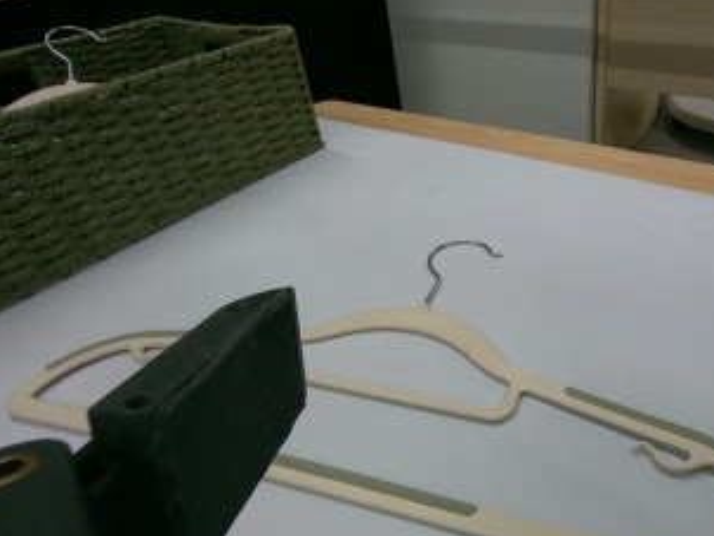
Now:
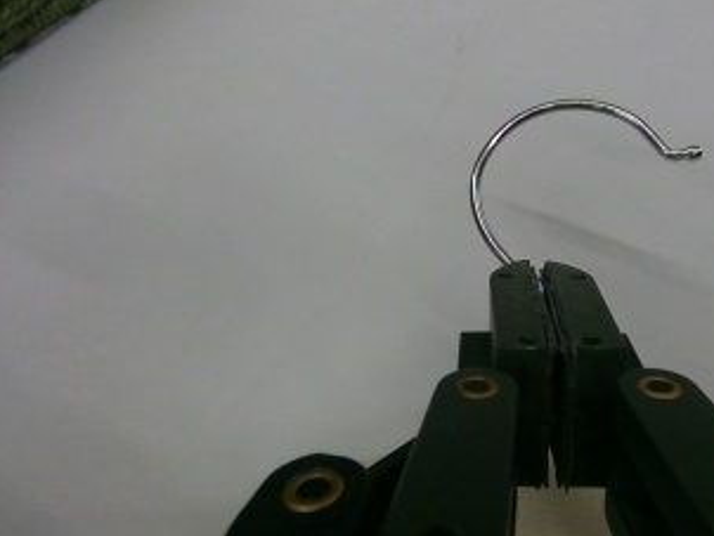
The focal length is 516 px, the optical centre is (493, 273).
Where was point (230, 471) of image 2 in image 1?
[300, 314]
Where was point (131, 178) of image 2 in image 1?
[276, 232]
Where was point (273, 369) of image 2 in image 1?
[323, 288]
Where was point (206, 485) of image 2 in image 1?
hidden
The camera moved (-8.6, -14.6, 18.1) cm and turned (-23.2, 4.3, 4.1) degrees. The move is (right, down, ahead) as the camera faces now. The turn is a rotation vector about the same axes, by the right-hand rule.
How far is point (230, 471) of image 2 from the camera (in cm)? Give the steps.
Match in image 1: (300, 314)
Lens distortion: small
Corrected for the turn = (300, 314) rotated by (23.2, -4.3, -4.1) degrees = (240, 114)
Parallax in y = 114 - 471 = -357 px
Pixels from centre = 114 - 273 = -159 px
Depth = (focal length * move down - pixels from centre * move ahead) / parallax = (516 * (-14.6) - (-159) * 18.1) / (-357) = (-7533.6 - (-2877.9)) / (-357) = -4655.7 / (-357) = 13.0 cm
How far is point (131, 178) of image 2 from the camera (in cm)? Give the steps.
Match in image 1: (276, 232)
Lens distortion: small
Corrected for the turn = (276, 232) rotated by (23.2, -4.3, -4.1) degrees = (187, 16)
Parallax in y = 16 - 178 = -162 px
Pixels from centre = 16 - 273 = -257 px
Depth = (focal length * move down - pixels from centre * move ahead) / parallax = (516 * (-14.6) - (-257) * 18.1) / (-162) = (-7533.6 - (-4651.7)) / (-162) = -2881.9 / (-162) = 17.8 cm
